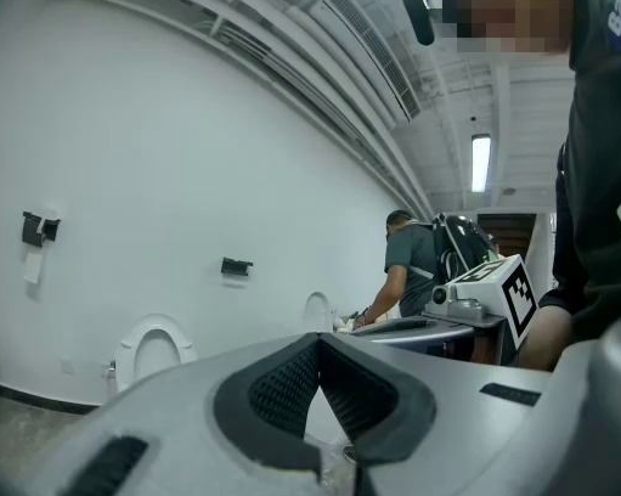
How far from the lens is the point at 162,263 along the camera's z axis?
0.857 m

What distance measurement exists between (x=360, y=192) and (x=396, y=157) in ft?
1.980

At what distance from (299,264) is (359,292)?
1.043 m

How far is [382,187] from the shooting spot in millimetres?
2632

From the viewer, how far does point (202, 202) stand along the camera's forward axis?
3.286 ft

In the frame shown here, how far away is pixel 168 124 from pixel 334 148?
5.085ft

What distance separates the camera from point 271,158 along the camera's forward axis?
1315 mm

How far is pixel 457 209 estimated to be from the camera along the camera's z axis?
3.133 metres

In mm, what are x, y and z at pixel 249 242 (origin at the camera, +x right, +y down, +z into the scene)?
(-418, -37, 1233)

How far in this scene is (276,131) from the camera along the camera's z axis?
4.357 ft

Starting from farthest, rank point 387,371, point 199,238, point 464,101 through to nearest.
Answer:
point 464,101, point 199,238, point 387,371

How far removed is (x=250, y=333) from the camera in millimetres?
1239

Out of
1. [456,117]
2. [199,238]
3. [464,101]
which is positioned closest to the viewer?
[199,238]

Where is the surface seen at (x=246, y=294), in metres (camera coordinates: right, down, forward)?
(-0.446, 0.325, 1.219)

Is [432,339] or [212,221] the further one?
[212,221]

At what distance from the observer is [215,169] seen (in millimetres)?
1040

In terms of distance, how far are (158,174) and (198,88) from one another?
2.160 ft

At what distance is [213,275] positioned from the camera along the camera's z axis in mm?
1064

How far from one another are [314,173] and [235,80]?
3.331 feet

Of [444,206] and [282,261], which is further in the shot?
[444,206]

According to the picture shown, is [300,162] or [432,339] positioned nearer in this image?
[432,339]

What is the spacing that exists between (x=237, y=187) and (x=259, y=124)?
1.799 ft

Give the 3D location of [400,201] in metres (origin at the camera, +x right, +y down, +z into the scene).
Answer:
(1.681, -0.877, 3.162)
